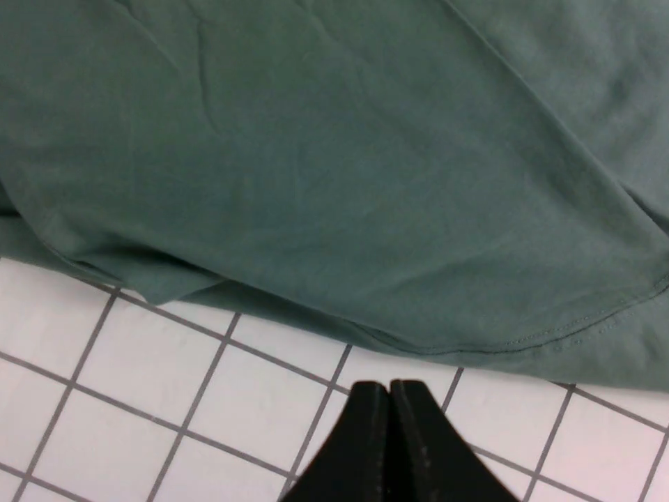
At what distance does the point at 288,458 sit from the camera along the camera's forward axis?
261 millimetres

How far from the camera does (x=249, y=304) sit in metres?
0.26

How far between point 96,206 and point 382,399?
169 mm

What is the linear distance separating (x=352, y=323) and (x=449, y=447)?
0.17 meters

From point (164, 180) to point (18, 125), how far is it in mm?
59

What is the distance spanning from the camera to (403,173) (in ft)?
0.87

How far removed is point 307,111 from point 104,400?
14.4 centimetres

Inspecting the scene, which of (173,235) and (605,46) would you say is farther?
(605,46)

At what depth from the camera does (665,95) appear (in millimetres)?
282

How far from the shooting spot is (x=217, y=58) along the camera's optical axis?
26.4cm

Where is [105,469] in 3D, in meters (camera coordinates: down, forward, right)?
(0.087, 0.255, -0.091)

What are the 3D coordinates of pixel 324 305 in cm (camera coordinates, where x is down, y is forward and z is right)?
(2.1, 24.3, -0.4)

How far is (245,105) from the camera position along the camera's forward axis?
0.26 metres

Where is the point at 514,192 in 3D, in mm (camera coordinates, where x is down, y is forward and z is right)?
(-25, 271, 78)

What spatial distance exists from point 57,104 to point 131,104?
0.091 ft

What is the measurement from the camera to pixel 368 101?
26.9 centimetres

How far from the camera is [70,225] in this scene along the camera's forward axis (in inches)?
9.24

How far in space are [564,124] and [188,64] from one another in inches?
6.39

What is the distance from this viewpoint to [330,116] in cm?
26.5
